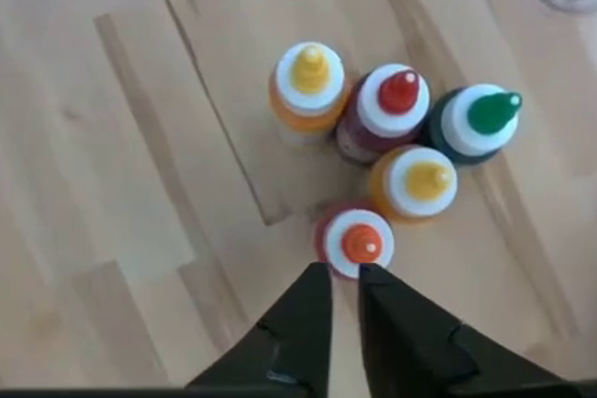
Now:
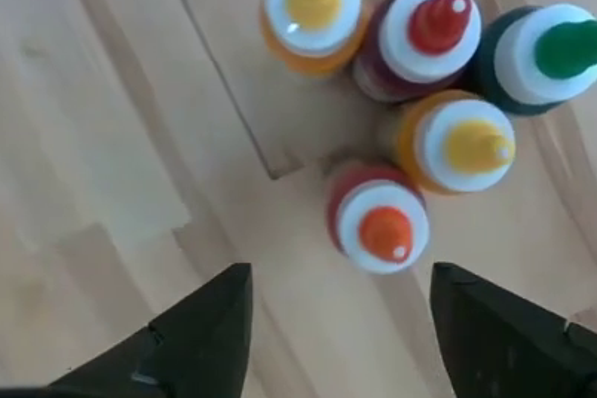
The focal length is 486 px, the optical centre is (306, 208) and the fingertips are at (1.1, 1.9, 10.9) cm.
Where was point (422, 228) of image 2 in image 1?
[388, 240]
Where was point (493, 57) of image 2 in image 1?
[440, 120]
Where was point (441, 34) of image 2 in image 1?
[401, 98]
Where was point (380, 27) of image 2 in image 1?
[358, 97]
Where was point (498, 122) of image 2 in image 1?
[444, 163]
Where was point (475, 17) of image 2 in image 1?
[424, 86]
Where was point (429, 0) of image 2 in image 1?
[391, 75]
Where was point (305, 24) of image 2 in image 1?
[303, 89]
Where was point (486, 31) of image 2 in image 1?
[435, 102]
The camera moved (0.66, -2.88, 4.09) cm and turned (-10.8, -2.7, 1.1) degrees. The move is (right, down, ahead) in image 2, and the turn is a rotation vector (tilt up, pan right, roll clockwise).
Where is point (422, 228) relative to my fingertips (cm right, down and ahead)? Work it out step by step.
Match in image 1: (388, 240)
Lens distortion: small
Without the rotation = (388, 240) rotated by (10.8, 2.7, -1.1) degrees = (412, 146)
Shift in y = 146 − 228 = -82 px
Pixels from centre = 146 − 208 = -62 px
Depth = (focal length × move down − pixels from centre × move ahead) / shift = (486 × (-2.88) − (-62) × 4.09) / (-82) = (-1399.68 − (-253.58)) / (-82) = -1146.1 / (-82) = 14.0 cm
Right of the camera = (x − centre x) × depth / focal length = (422 − 306) × 14.0 / 486 = 3.3 cm
Down from the camera = (y − centre y) × depth / focal length = (228 − 208) × 14.0 / 486 = 0.6 cm
Offset = (right, down, depth) − fingertips = (3.3, 0.6, 14.0) − (1.1, 1.9, 10.9) = (2.2, -1.3, 3.1) cm
Would the fingertips close on that exact spot? no
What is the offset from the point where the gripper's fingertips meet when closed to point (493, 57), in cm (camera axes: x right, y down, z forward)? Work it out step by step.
Match in image 1: (440, 120)
Lens distortion: small
Without the rotation = (440, 120) rotated by (10.8, 2.7, -1.1) degrees = (471, 16)
Shift in y = 16 − 57 = -41 px
Pixels from centre = 16 − 208 = -192 px
Depth = (focal length × move down − pixels from centre × move ahead) / shift = (486 × (-2.88) − (-192) × 4.09) / (-41) = (-1399.68 − (-785.28)) / (-41) = -614.4 / (-41) = 15.0 cm
Right of the camera = (x − centre x) × depth / focal length = (493 − 306) × 15.0 / 486 = 5.8 cm
Down from the camera = (y − centre y) × depth / focal length = (57 − 208) × 15.0 / 486 = -4.7 cm
Offset = (right, down, depth) − fingertips = (5.8, -4.7, 15.0) − (1.1, 1.9, 10.9) = (4.7, -6.6, 4.1) cm
Would the fingertips close on that exact spot? no
